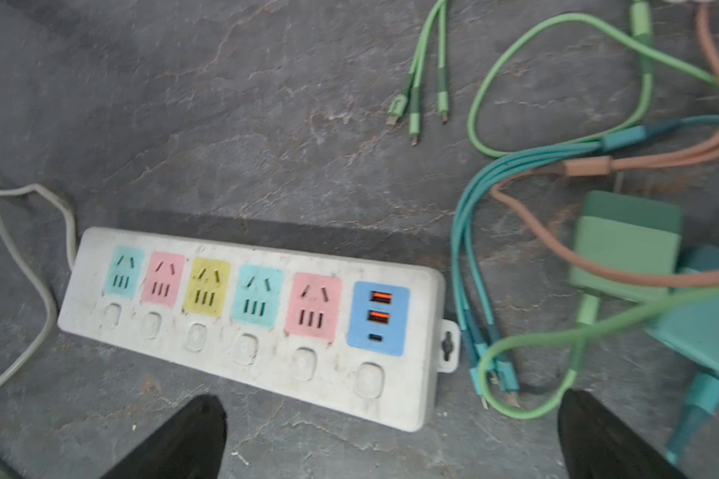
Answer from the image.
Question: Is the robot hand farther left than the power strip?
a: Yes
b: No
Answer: b: No

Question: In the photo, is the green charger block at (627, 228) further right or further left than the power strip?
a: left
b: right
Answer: b: right

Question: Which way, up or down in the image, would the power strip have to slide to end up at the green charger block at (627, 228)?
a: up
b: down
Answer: a: up

